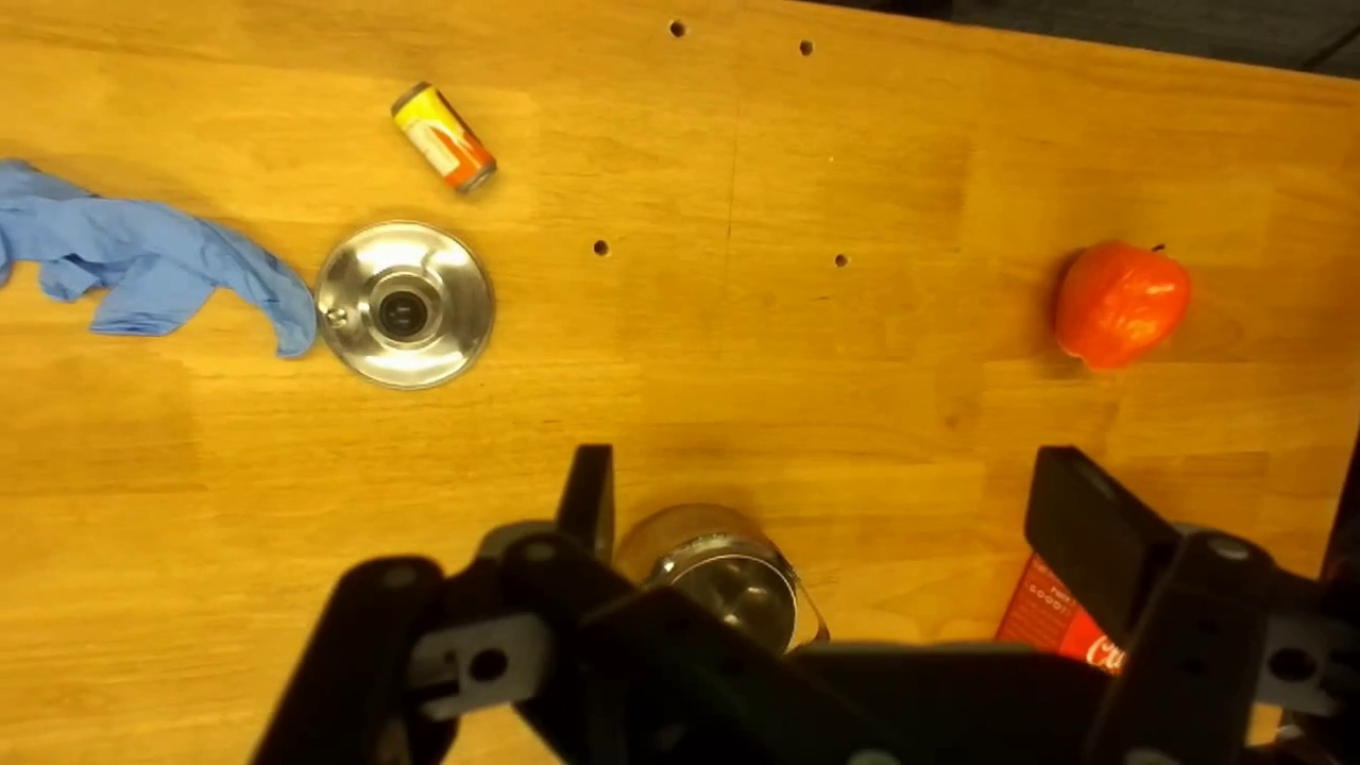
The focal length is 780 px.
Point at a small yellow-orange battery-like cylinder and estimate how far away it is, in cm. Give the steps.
Position in the image: (444, 138)
Opposite edges: (422, 155), (463, 121)
Apparent size = √((463 - 422)² + (155 - 121)²) = 53 px
True size ≈ 2.8 cm
Depth = focal length × true size / apparent size = 780 × 2.8 / 53 = 41.2 cm
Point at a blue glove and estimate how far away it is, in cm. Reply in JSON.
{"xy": [160, 254], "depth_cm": 39.8}
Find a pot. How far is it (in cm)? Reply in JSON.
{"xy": [701, 537], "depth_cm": 47.5}
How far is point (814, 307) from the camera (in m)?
0.516
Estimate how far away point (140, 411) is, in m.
0.424
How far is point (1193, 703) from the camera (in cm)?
7.7
